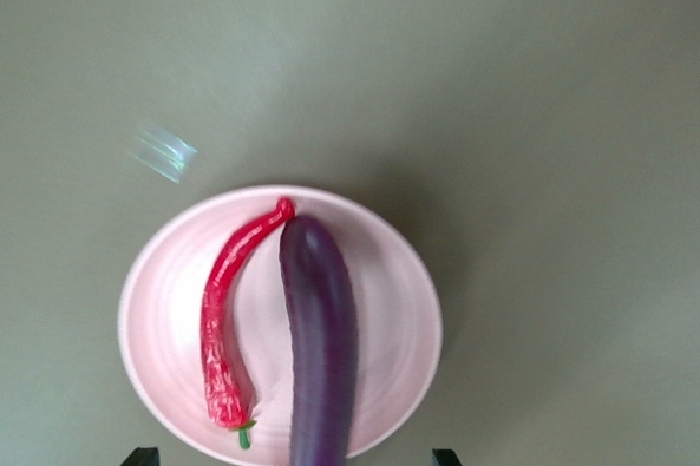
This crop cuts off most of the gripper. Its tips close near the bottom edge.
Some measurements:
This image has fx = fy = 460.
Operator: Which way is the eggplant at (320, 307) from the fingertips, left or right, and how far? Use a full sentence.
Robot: The sideways correction needed to align the end effector with the eggplant at (320, 307) is 0.7 centimetres right.
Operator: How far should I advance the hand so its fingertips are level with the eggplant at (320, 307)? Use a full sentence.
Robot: Along where the gripper points, the separation between its tips and the eggplant at (320, 307) is 8.2 centimetres.
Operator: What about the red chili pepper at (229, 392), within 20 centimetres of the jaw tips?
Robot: yes
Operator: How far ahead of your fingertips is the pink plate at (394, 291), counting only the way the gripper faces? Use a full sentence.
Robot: Measured along the approach axis, the fingertips are short of the pink plate at (394, 291) by 13.1 centimetres.
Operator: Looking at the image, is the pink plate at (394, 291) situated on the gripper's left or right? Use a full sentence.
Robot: The lateral correction needed for the pink plate at (394, 291) is to the right.
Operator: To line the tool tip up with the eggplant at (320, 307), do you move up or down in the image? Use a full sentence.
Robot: Aiming the end effector at the eggplant at (320, 307) requires, in the camera image, a move up.
